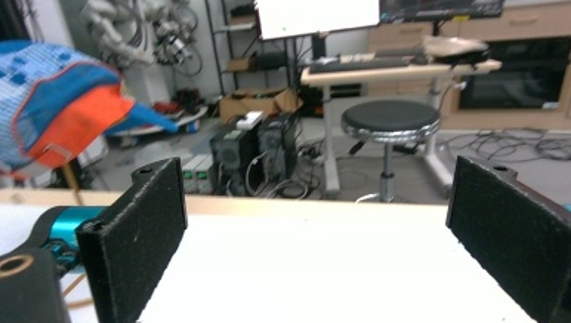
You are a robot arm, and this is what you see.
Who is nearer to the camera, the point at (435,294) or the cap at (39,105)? The cap at (39,105).
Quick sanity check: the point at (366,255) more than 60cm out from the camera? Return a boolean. False
